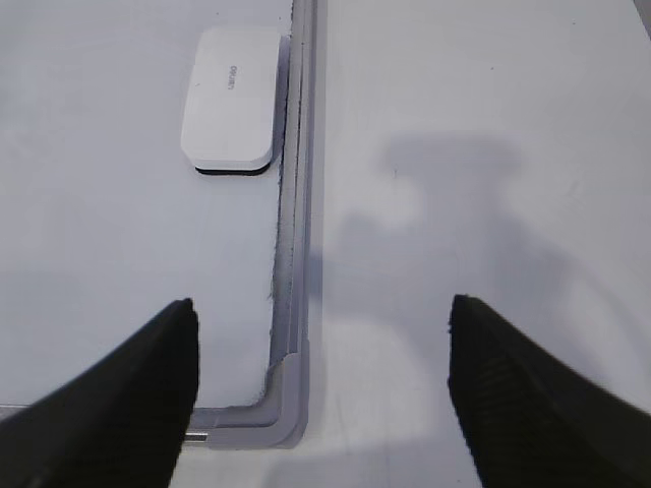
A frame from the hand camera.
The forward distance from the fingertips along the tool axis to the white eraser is 9 in.
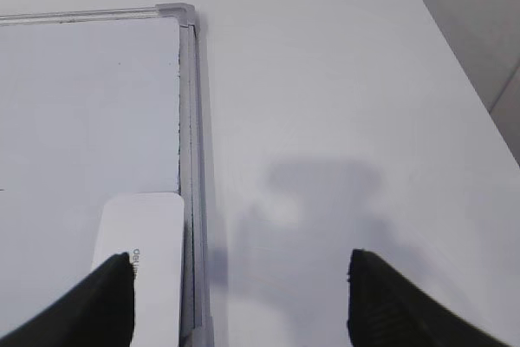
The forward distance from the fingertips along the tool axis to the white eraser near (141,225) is 7 in.
